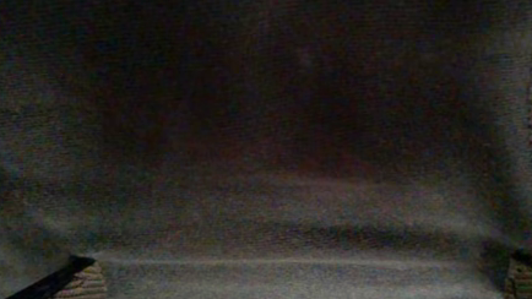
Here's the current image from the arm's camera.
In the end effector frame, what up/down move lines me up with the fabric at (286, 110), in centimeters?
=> up 4.4
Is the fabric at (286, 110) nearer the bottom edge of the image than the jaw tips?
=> no
